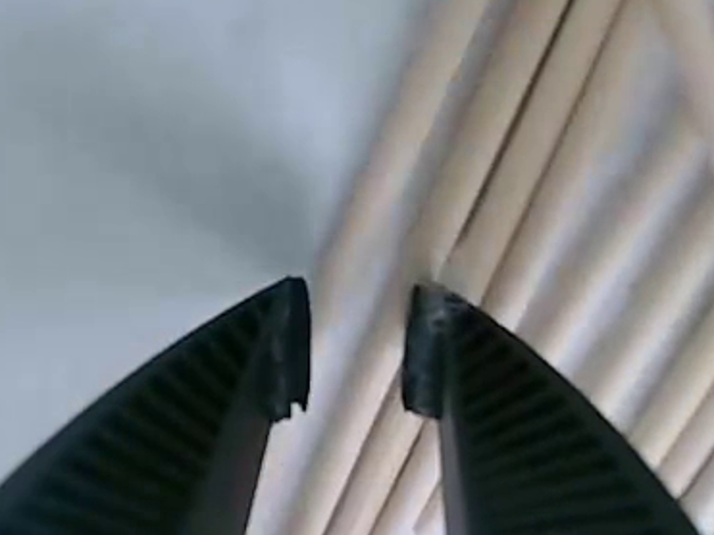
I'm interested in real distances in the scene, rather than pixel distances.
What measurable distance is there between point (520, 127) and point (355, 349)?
44mm

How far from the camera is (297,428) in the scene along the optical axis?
0.149 metres

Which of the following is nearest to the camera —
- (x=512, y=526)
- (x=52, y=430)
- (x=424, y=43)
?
(x=512, y=526)

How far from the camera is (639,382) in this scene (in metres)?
0.146

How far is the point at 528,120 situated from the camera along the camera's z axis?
0.123 meters

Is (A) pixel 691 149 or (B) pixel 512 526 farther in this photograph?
(A) pixel 691 149

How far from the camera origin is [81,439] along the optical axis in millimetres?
98

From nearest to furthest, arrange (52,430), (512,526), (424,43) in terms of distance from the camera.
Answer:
1. (512,526)
2. (424,43)
3. (52,430)

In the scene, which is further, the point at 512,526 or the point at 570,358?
the point at 570,358

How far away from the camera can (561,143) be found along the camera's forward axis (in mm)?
126

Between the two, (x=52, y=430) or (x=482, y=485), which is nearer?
(x=482, y=485)

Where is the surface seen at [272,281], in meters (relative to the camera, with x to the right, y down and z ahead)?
(-0.013, 0.002, 0.136)

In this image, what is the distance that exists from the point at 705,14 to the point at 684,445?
0.072m

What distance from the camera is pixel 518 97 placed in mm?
122

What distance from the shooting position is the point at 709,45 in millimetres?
119

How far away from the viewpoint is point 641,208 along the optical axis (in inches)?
5.17

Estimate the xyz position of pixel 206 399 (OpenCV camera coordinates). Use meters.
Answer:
(-0.018, 0.016, 0.107)

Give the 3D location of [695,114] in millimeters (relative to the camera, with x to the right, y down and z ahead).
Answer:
(48, -22, 124)

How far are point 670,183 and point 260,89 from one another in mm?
62

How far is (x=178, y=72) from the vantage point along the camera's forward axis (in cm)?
12.0

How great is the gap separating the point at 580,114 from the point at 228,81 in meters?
0.050

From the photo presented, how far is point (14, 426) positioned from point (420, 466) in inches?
2.68
